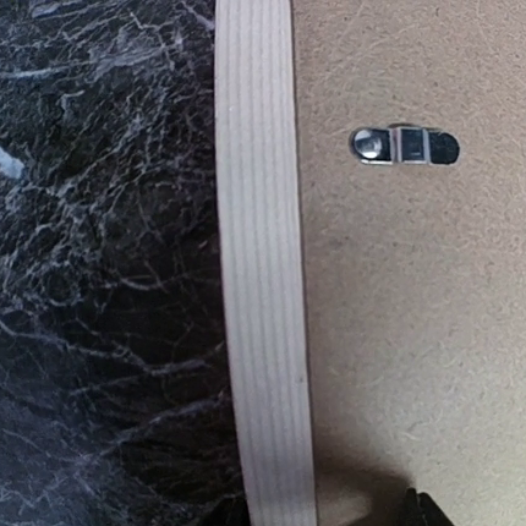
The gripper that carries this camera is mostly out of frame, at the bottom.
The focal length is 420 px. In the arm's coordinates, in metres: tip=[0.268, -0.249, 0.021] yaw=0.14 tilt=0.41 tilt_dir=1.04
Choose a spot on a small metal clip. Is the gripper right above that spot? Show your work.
Small metal clip: at (409, 144)
Spot straight below the gripper: (326, 515)
Gap right in the image ~ 0.018 m
Gap up in the image ~ 0.085 m
Image right, in the arm's axes = (cos(yaw), sin(yaw)) = (cos(0.14), sin(0.14)) = (0.990, 0.140)
Image up, in the arm's axes = (-sin(yaw), cos(yaw)) = (-0.140, 0.990)
Move = gap right * image right + gap up * image up = 0.018 * (0.990, 0.140) + 0.085 * (-0.140, 0.990) = (0.006, 0.087) m
New position = tip + move = (0.268, -0.249) + (0.006, 0.087) = (0.274, -0.162) m
Length of the move = sqrt(0.006**2 + 0.087**2) = 0.087 m
Lined up (within 0.02 m)? 0.087 >= 0.02, so no
